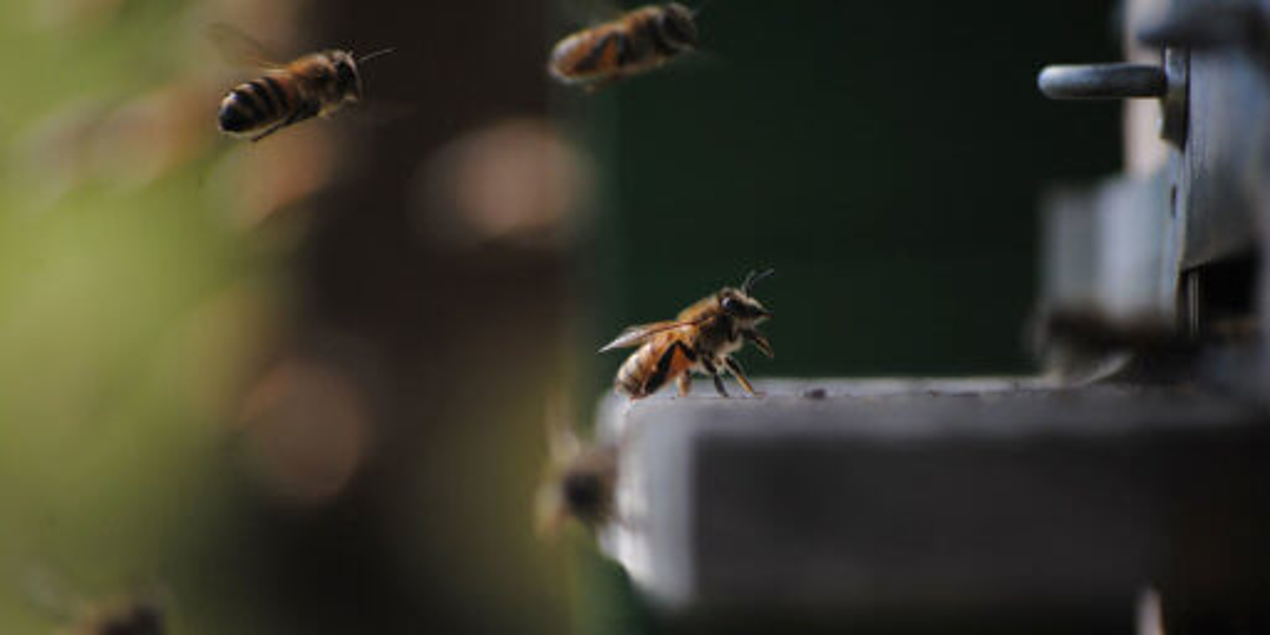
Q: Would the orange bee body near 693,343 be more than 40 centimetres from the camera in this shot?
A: No
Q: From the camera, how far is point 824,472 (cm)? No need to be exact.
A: About 10 centimetres
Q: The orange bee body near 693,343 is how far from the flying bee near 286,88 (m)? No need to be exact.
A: About 0.04 metres
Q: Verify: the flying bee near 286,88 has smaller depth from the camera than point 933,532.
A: No
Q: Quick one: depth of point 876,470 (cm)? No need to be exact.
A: About 10 centimetres
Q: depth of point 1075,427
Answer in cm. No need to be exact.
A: About 10 centimetres
